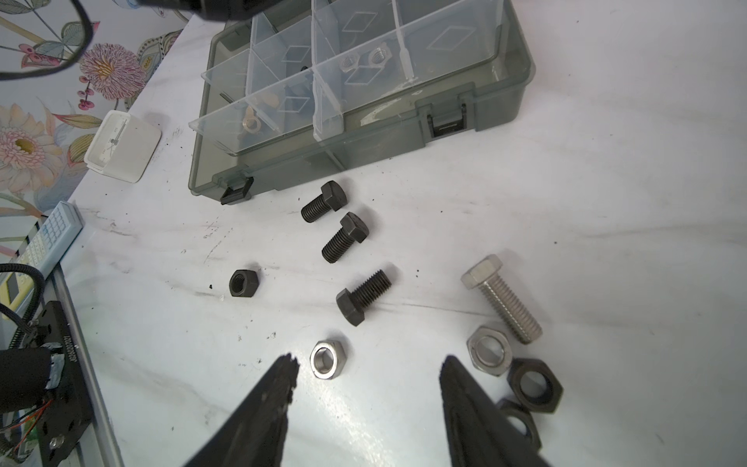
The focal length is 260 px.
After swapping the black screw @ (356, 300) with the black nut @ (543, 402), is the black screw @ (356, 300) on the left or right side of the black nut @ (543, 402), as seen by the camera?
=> Right.
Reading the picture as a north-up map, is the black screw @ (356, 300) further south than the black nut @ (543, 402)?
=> No.
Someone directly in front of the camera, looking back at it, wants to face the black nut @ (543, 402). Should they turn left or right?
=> Left.
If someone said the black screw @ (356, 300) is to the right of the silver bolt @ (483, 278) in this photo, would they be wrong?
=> Yes.
